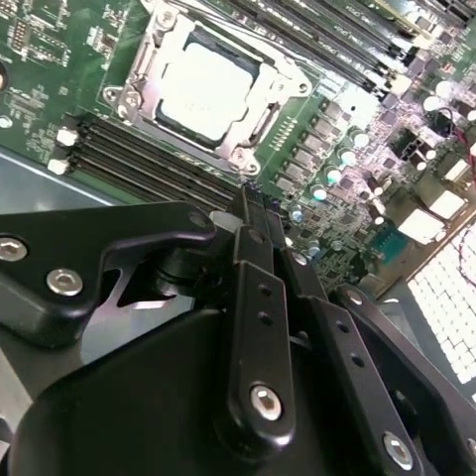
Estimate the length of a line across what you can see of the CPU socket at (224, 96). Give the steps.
Real size ≈ 8.3 cm
Edge pixels: (139, 48), (272, 123)
Size in the image = sqrt((272 - 139)^2 + (123 - 48)^2) = 153 px
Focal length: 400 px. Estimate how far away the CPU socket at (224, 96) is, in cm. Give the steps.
Depth = focal length * real size / size in the image = 400 * 8.3 / 153 = 21.7 cm
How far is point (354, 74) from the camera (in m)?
0.214
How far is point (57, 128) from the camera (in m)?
0.238
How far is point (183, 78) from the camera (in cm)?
21.2
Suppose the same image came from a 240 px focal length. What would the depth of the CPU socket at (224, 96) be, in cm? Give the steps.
Depth = focal length * real size / size in the image = 240 * 8.3 / 153 = 13.0 cm
